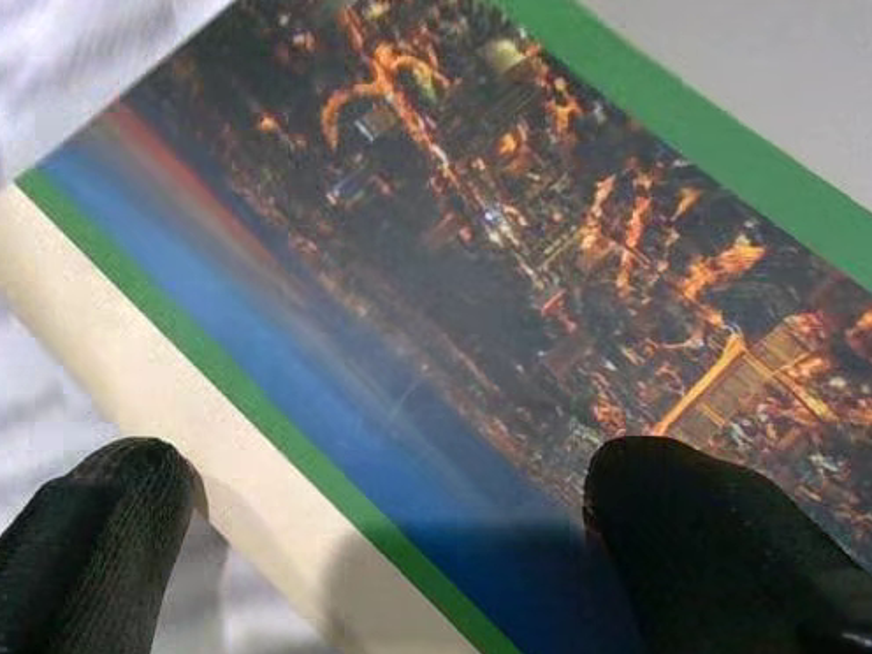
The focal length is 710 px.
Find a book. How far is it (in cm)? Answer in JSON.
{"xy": [389, 255], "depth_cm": 11.7}
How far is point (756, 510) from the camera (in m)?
0.07
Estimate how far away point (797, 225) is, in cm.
11.0
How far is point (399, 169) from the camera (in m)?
0.12
